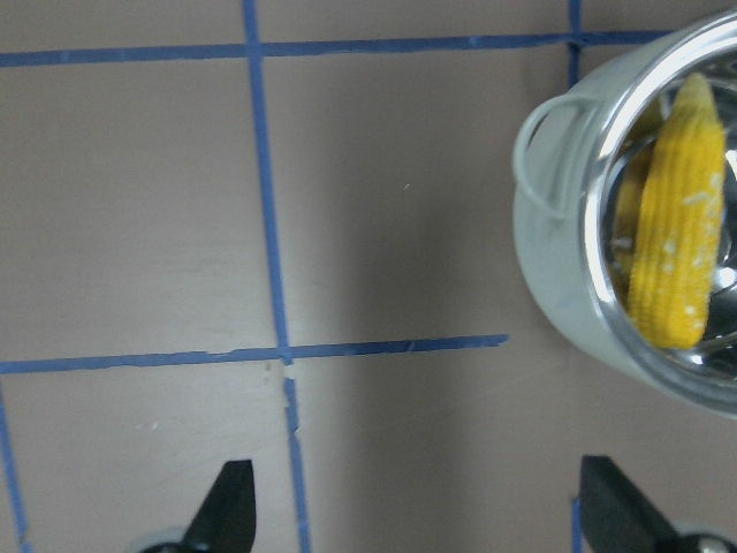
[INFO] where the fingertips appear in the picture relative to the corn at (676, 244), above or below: below
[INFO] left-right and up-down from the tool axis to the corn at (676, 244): right 17.8 centimetres; up 5.8 centimetres
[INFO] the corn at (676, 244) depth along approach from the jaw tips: 18.5 centimetres
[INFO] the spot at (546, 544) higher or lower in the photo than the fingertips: lower
